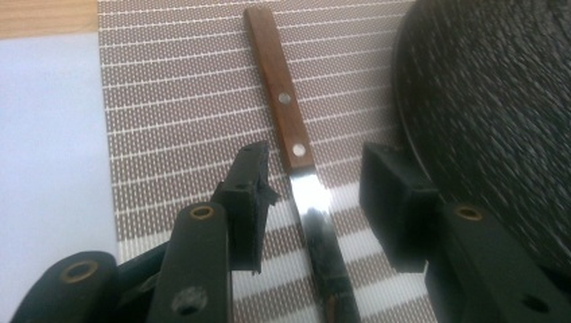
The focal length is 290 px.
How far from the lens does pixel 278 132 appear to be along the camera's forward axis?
0.144 meters

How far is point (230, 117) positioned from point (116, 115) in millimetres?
54

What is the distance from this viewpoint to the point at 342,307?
0.119 metres

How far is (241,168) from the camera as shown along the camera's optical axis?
3.41 inches

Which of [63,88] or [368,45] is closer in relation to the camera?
[63,88]

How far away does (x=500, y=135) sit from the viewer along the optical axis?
154 mm

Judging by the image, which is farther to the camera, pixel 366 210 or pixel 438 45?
pixel 438 45

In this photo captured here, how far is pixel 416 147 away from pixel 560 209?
0.278ft

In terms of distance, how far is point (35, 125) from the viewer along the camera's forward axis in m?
0.131

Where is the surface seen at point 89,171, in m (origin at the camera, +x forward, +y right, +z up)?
(0.127, -0.085, -0.004)

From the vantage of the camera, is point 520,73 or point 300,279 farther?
point 520,73

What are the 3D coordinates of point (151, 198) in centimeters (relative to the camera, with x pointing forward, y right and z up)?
(12.6, -5.8, -1.6)

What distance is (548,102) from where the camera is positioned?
0.168m

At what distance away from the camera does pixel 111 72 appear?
5.76 inches

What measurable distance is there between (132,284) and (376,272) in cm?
9.9

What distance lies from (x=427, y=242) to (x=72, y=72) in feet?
0.563

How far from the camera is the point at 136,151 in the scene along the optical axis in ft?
0.436

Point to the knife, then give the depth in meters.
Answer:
(296, 167), 0.137 meters
